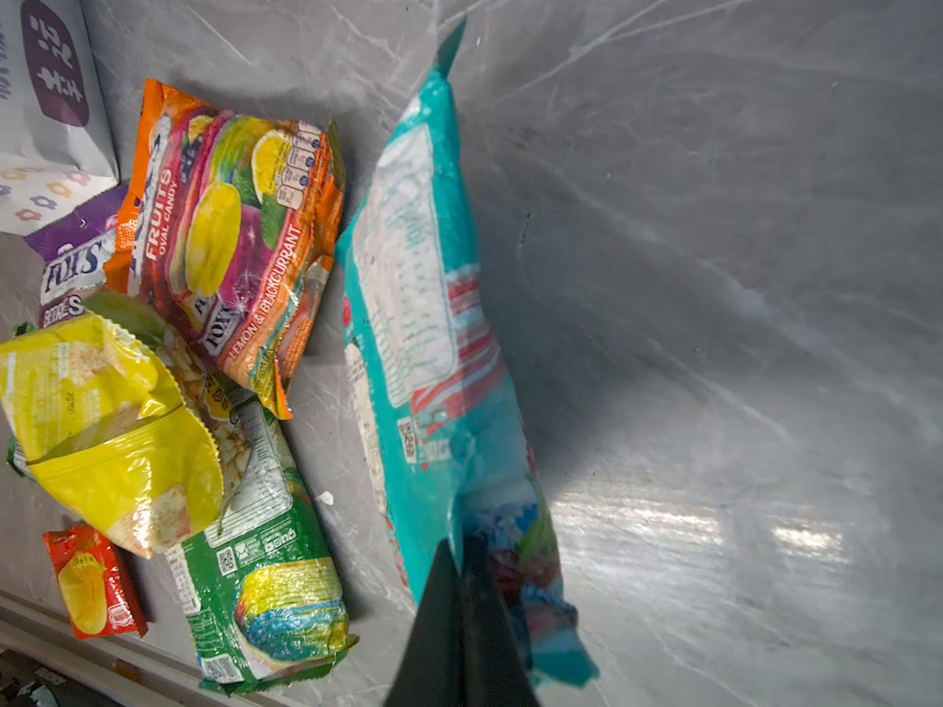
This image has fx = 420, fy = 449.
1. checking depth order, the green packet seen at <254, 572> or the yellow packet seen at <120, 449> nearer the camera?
the yellow packet
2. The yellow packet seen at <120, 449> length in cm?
about 11.2 centimetres
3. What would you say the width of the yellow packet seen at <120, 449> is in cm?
about 7.9 centimetres
